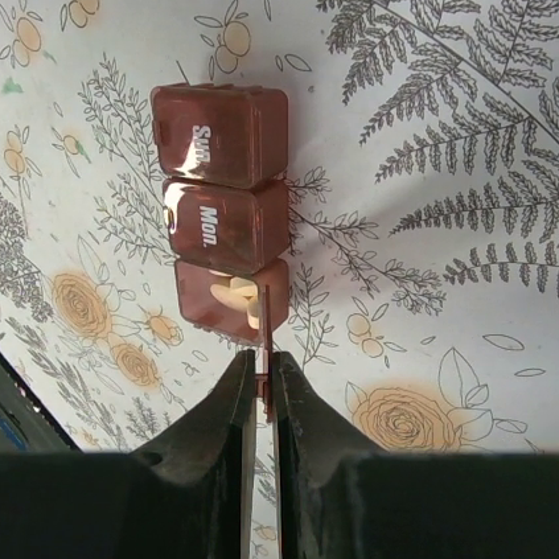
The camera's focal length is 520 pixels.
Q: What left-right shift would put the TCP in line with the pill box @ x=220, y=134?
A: 1.2 centimeters to the left
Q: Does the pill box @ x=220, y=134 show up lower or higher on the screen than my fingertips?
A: higher
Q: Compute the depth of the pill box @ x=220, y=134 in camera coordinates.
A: roughly 15.1 centimeters
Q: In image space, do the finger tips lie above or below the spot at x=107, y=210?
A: below
